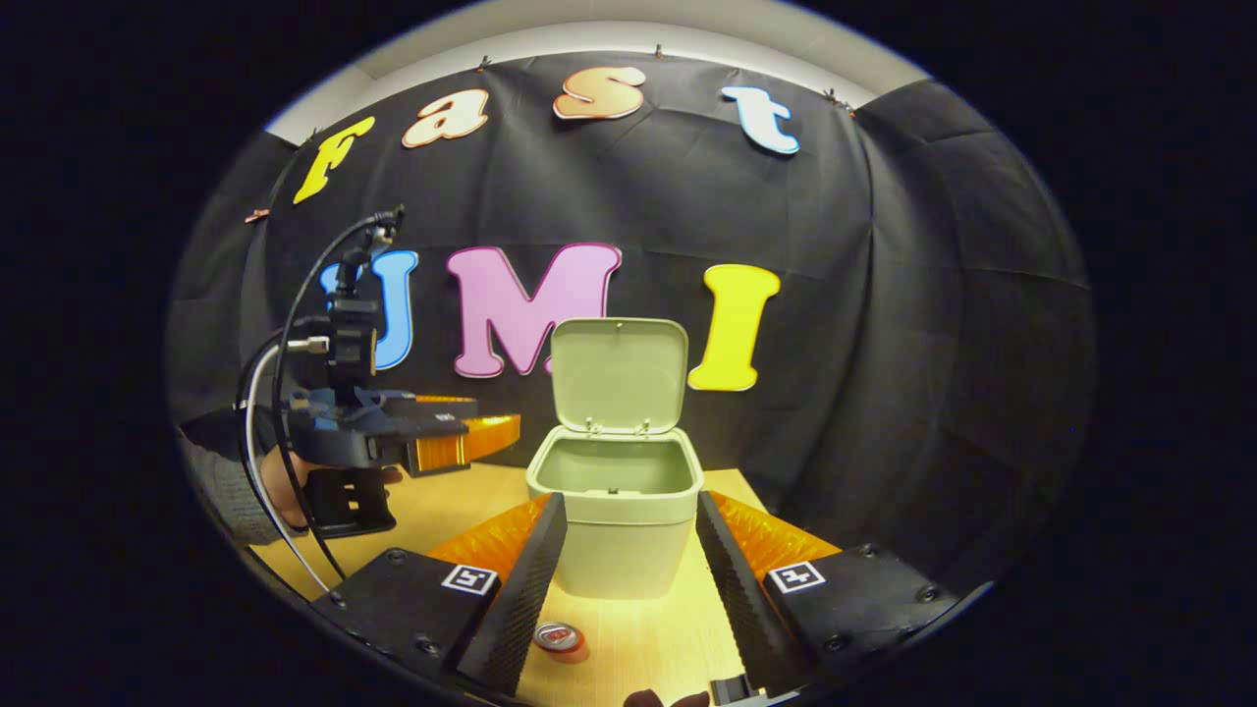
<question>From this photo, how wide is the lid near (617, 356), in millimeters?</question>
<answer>I'd put it at 192mm.</answer>
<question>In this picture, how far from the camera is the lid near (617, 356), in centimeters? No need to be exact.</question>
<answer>It's 44cm away.</answer>
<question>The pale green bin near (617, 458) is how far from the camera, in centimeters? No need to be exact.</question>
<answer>Approximately 50cm.</answer>
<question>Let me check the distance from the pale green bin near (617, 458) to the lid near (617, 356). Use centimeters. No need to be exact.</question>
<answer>My estimate is 20cm.</answer>
